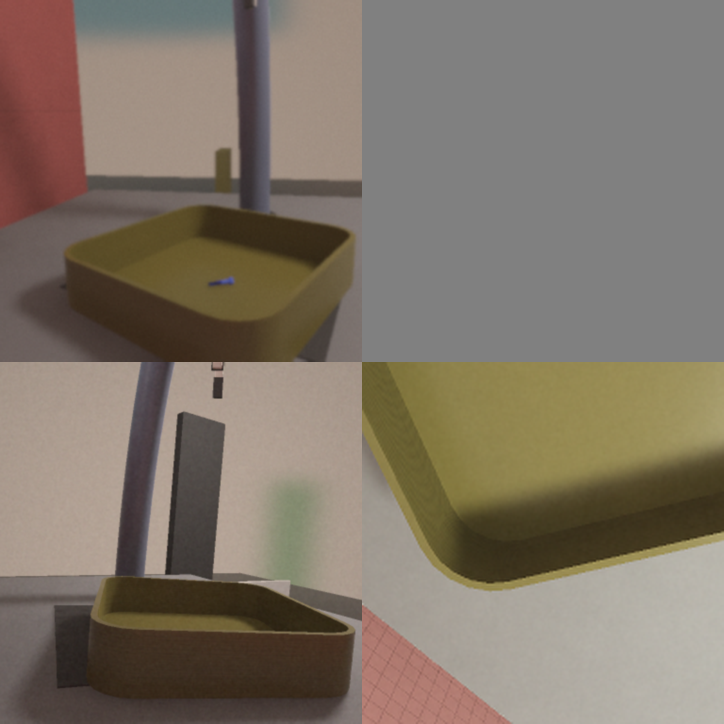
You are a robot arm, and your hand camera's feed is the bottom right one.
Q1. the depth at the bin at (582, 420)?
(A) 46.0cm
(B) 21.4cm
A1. A

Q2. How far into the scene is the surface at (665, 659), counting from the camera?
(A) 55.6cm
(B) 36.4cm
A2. A

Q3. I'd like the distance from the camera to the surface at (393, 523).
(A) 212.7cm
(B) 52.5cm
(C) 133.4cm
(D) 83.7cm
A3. B

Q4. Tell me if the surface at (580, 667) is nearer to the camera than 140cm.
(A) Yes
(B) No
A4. A

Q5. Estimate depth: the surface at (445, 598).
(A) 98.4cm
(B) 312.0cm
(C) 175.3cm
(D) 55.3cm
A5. D

